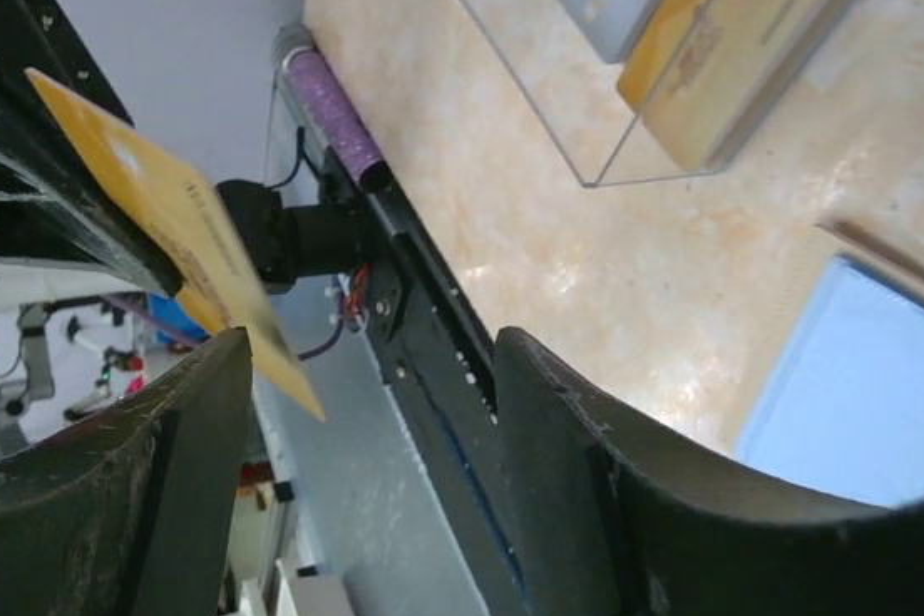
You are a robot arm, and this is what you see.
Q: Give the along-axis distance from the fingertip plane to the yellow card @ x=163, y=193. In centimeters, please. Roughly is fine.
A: 2
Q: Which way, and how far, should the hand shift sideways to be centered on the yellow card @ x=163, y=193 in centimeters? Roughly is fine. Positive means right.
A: -4
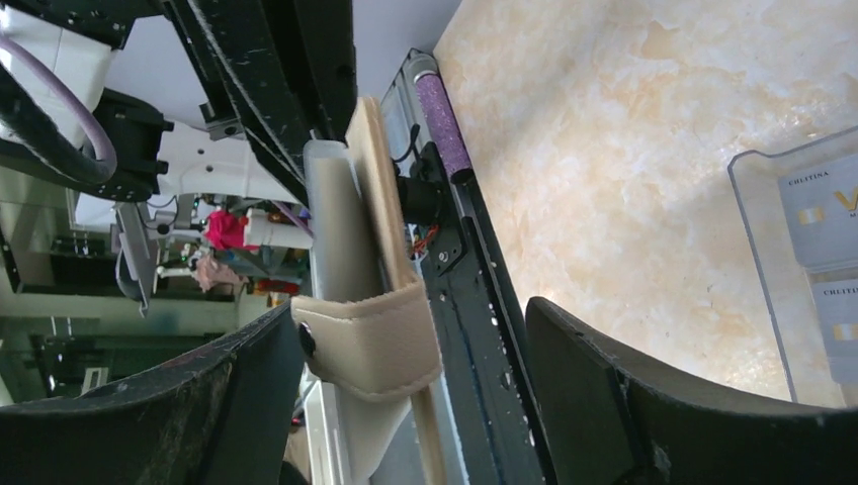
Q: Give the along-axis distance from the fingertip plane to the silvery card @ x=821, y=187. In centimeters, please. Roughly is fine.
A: 10
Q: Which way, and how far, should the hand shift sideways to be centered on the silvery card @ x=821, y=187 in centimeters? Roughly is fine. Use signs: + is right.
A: +22
